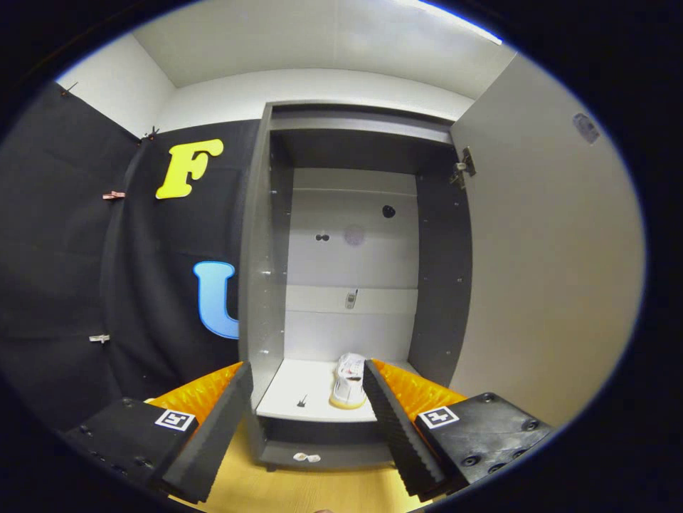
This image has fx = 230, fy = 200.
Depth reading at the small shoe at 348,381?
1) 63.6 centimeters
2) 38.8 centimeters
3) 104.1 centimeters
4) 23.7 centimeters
2
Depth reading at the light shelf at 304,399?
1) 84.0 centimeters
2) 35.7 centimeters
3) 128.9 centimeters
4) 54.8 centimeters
2
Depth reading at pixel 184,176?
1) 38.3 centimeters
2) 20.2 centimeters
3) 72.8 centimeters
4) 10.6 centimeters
3
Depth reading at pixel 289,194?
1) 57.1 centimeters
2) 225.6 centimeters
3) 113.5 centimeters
1
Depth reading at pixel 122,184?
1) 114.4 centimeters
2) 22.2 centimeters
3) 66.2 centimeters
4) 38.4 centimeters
3
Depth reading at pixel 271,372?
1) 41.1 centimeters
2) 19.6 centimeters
1
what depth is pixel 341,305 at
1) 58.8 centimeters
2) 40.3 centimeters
1
